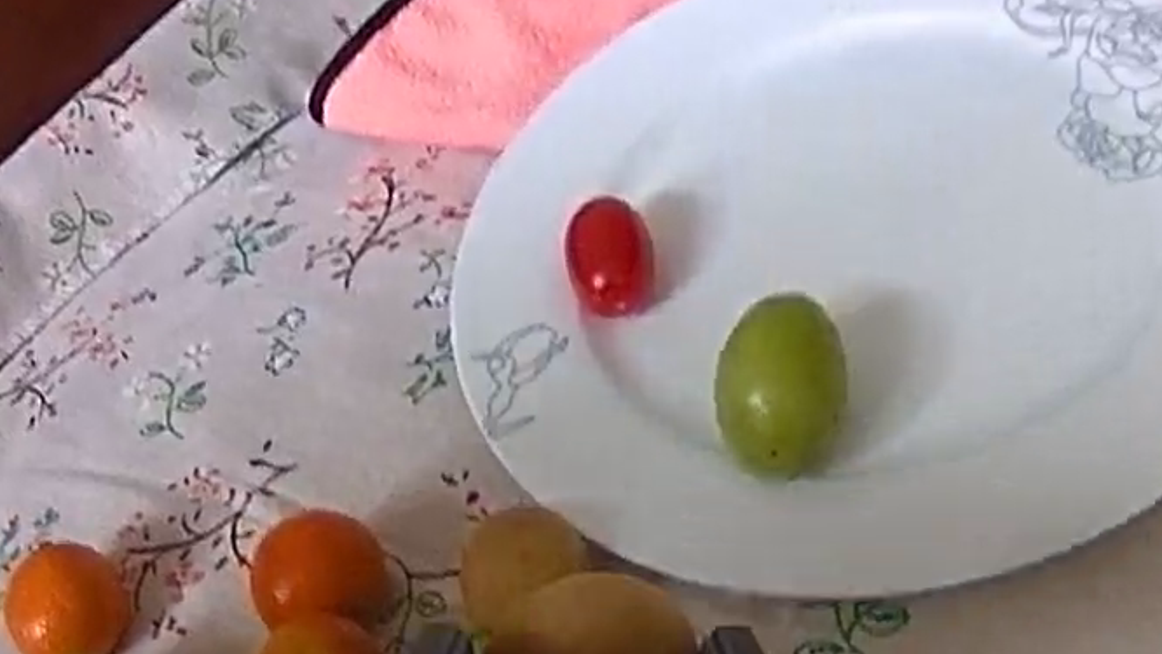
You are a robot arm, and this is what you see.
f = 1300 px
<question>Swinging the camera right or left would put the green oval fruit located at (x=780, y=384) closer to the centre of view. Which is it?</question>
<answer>right</answer>
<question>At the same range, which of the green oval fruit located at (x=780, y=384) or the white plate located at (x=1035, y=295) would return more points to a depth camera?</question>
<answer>the white plate</answer>
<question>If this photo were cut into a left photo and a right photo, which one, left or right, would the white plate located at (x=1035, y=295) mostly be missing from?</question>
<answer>left</answer>
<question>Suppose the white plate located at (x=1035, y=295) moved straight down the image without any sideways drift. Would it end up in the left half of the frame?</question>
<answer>no</answer>
